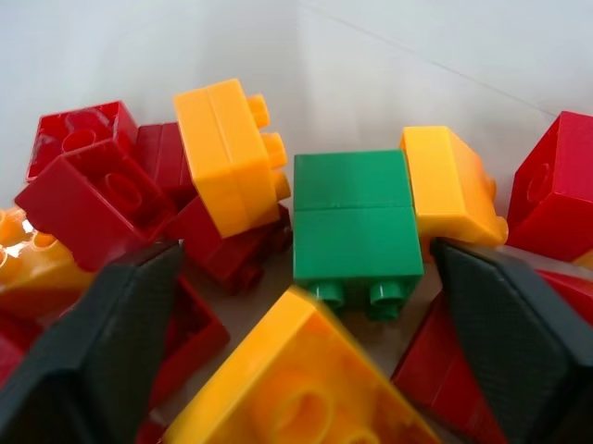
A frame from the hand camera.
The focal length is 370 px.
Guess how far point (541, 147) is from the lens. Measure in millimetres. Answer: About 112 mm
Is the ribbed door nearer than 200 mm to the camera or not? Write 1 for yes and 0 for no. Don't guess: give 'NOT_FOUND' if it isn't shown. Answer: NOT_FOUND
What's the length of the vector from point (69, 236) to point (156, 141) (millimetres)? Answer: About 46 mm
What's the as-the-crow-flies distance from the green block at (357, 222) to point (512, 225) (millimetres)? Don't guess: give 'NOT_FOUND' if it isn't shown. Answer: About 56 mm
